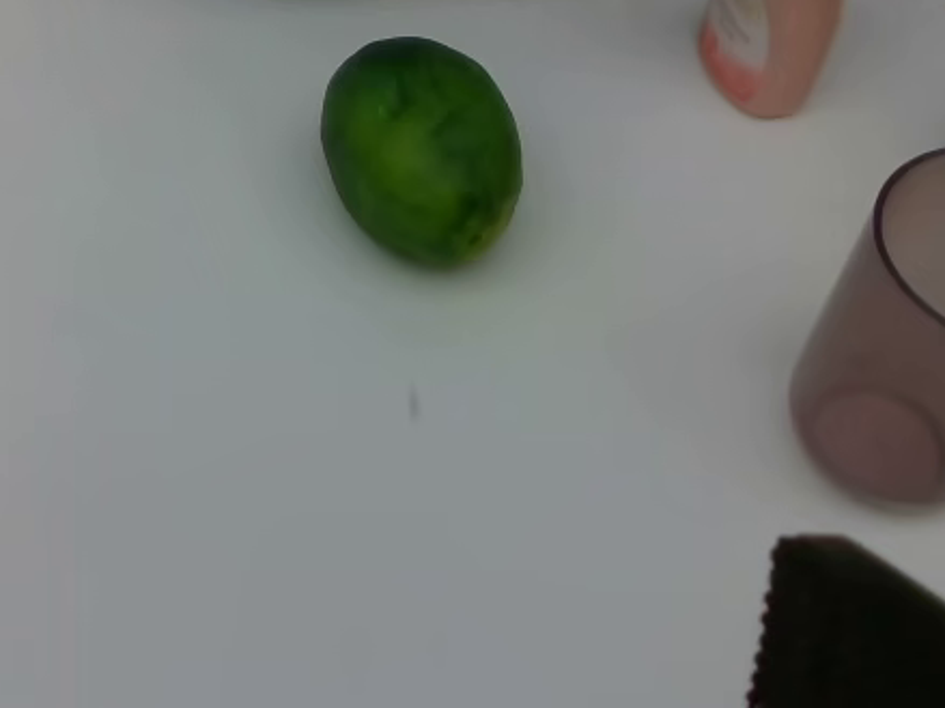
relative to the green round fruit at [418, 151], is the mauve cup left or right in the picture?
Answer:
Right.
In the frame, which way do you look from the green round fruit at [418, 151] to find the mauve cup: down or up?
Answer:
Down.
